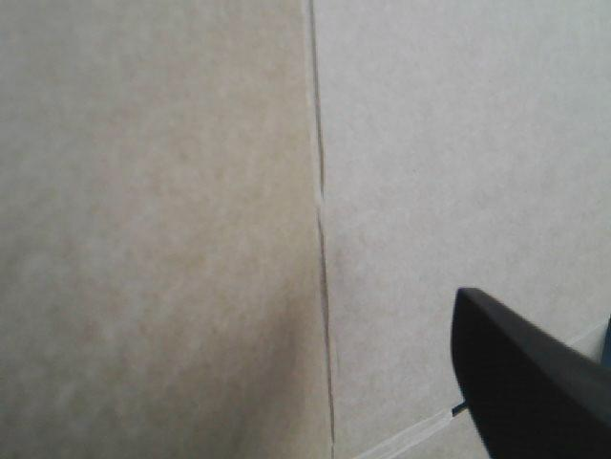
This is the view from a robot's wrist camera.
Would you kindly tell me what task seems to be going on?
No particular task is clear from this photo, which mostly shows plain, flat surfaces up close.

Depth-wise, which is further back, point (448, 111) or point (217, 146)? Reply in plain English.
The farther one is point (448, 111).

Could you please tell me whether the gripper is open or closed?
I can't tell, because only one dark, blurry shape that may be part of the gripper is in view.

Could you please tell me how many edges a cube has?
Twelve edges

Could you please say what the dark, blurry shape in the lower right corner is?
It is too blurry to be certain, but it is a dark, rounded shape that may be a finger of the gripper.

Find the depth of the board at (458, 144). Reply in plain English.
Estimated at 16.7 cm.

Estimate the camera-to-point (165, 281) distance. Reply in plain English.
Point (165, 281) sits about 12.3 cm away.

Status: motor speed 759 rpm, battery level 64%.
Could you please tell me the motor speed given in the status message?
The motor speed is 759 rpm.

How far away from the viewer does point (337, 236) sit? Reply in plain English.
Point (337, 236) sits about 14.9 cm away.

